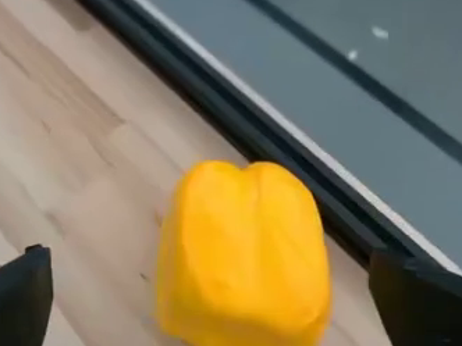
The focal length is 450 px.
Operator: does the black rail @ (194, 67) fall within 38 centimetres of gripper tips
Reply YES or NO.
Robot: YES.
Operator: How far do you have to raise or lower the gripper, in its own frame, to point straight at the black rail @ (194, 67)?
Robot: 2.7 centimetres up.
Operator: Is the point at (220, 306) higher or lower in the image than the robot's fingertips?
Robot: Lower.
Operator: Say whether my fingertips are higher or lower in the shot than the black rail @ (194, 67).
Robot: Lower.
